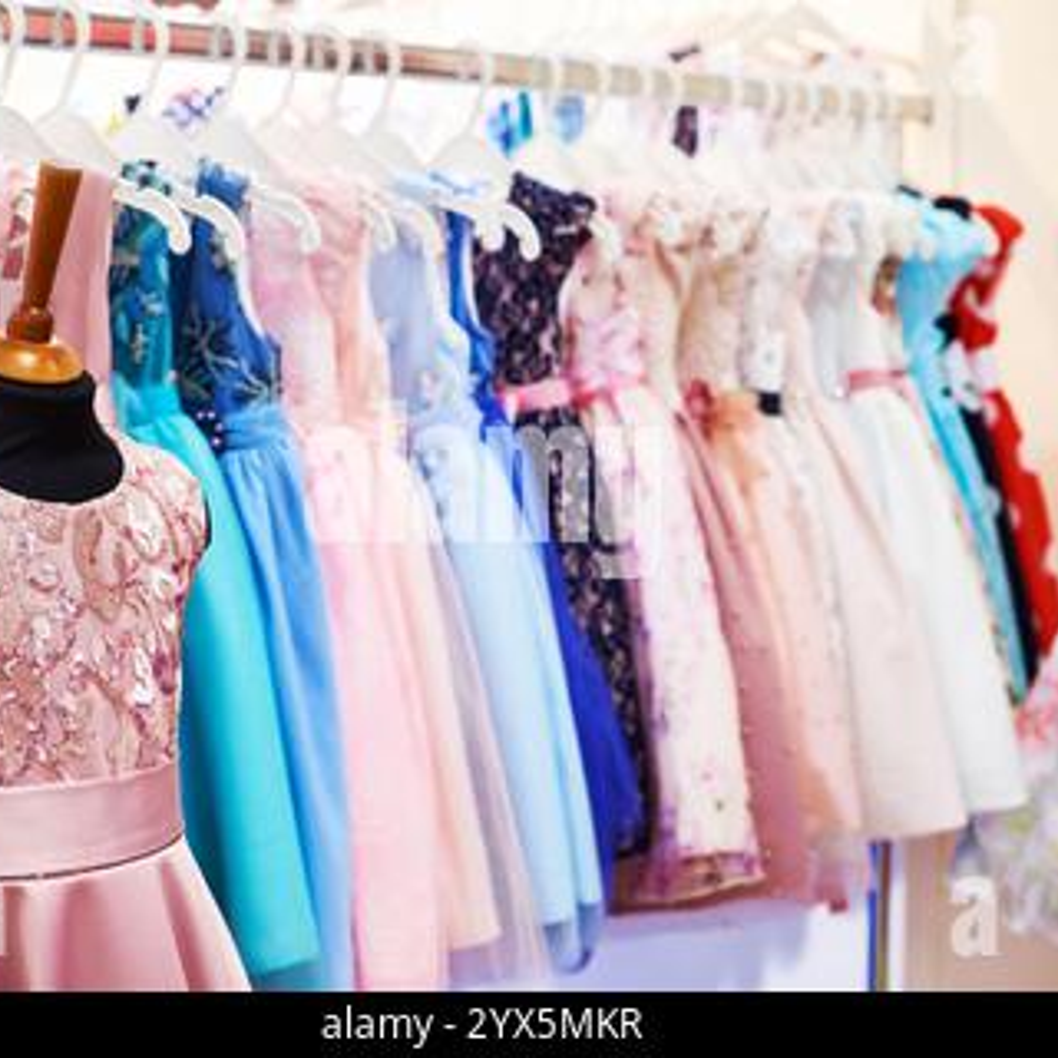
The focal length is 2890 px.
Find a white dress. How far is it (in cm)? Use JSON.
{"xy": [920, 510], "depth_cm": 308.7}
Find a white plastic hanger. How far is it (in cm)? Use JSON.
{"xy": [249, 147], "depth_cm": 269.8}
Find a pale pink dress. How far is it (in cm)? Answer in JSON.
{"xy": [662, 567], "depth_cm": 287.2}
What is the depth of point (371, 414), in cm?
273.1
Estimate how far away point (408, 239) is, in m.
2.768
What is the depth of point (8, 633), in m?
2.211
